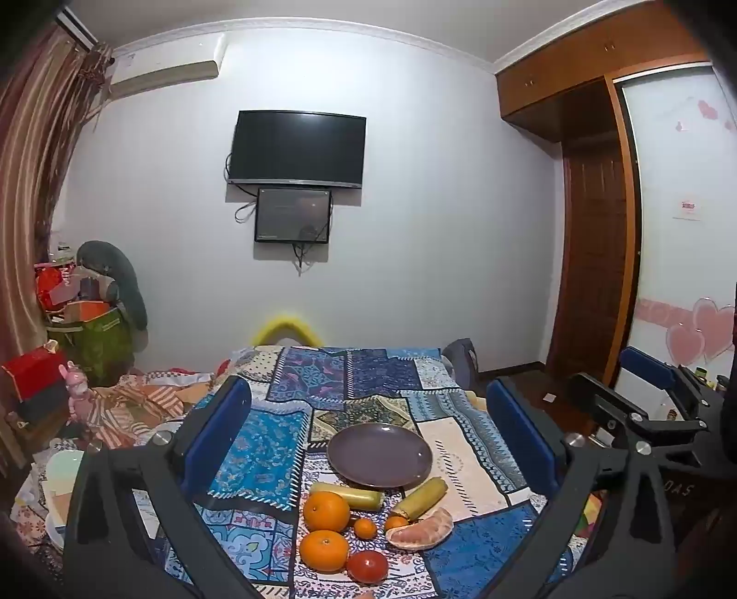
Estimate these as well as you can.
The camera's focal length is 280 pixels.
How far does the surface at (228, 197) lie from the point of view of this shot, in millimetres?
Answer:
approximately 1327 millimetres
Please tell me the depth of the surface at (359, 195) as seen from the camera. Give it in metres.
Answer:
approximately 1.515 metres
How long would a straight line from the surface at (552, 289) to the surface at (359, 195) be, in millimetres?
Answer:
approximately 1758 millimetres
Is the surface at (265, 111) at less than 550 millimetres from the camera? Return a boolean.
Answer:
false
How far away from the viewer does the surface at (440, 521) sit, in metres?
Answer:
approximately 0.292 metres
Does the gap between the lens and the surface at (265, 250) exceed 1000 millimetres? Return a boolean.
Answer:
true
